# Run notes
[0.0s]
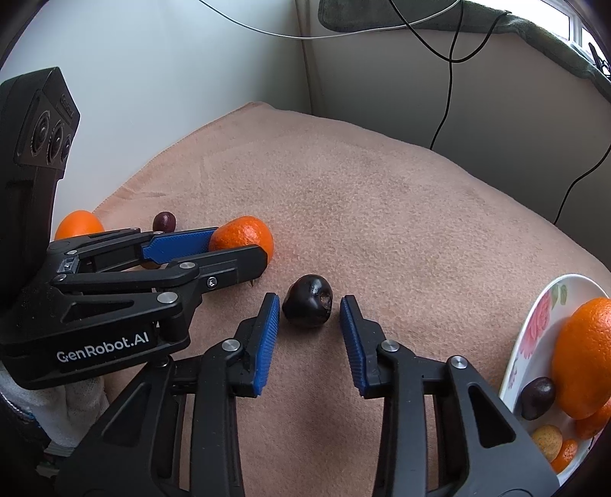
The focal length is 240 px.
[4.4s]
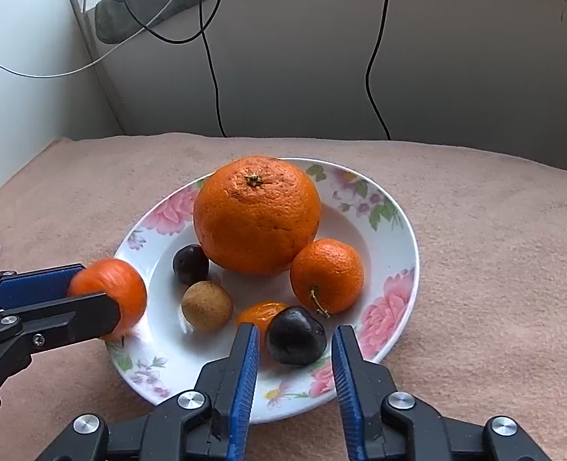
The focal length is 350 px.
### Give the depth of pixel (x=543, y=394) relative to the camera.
Depth: 0.120m.

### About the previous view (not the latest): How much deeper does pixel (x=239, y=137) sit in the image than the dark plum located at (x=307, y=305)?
Just about 0.150m.

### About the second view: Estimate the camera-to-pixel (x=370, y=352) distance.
That's 0.133m.

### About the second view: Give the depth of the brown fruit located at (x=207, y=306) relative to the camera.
It's roughly 0.170m from the lens.

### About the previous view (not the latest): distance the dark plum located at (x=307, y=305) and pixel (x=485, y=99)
Close to 0.326m.

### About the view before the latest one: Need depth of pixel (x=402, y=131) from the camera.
0.327m from the camera.

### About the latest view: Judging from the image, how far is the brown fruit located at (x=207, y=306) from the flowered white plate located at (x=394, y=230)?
Estimated: 0.106m.

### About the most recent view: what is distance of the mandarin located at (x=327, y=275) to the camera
It's roughly 0.158m from the lens.

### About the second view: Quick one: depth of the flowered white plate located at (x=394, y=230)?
It's 0.179m away.

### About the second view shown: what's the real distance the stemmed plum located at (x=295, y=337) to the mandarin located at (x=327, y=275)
Around 0.033m.

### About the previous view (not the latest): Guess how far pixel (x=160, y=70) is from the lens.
0.189m or so.

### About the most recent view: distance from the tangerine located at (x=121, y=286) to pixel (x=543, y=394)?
Close to 0.208m.

